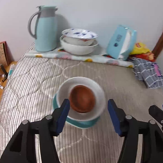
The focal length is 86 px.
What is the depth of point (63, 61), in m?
0.380
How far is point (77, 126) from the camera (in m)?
0.183
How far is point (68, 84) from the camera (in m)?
0.222
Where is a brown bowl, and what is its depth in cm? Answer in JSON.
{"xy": [82, 98], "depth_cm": 22.1}
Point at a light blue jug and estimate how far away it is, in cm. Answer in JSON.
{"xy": [45, 28], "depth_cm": 30.6}
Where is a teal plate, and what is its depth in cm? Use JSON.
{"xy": [82, 123], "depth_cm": 19.8}
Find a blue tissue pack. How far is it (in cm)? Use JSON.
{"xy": [120, 42], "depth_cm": 40.0}
